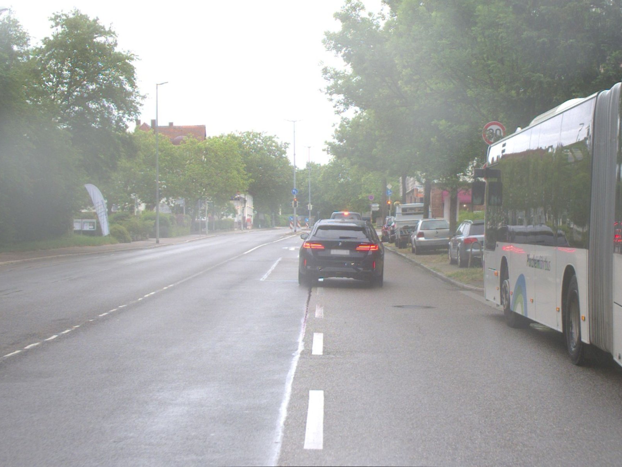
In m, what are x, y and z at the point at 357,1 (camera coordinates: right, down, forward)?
(1.62, -7.93, 45.88)

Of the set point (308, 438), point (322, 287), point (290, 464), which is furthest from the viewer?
point (322, 287)

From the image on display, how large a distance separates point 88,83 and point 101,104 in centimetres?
206

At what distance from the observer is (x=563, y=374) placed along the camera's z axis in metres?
13.0

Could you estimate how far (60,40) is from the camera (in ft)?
229

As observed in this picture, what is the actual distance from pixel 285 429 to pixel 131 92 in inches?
2496

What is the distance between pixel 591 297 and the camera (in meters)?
13.2

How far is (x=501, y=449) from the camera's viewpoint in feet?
28.2

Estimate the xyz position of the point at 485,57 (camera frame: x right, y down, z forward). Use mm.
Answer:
(4340, -4356, 33151)

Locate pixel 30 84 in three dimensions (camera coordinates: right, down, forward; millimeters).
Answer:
(-12987, -6838, 61710)

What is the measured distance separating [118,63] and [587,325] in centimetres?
6088

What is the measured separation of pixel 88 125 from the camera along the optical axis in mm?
75415

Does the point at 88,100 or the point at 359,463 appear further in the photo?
the point at 88,100

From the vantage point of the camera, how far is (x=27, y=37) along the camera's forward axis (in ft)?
201

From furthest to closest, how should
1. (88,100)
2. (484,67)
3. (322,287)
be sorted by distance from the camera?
(88,100) > (484,67) > (322,287)

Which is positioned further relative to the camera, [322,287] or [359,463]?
[322,287]

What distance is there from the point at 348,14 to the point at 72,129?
22.8 meters

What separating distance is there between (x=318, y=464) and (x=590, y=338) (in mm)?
6026

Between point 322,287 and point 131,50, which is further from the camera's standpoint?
point 131,50

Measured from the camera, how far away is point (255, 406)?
10.2m

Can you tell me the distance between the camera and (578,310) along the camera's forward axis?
46.6 ft

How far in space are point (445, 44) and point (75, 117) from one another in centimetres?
4180

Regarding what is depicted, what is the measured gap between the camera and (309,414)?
992 centimetres
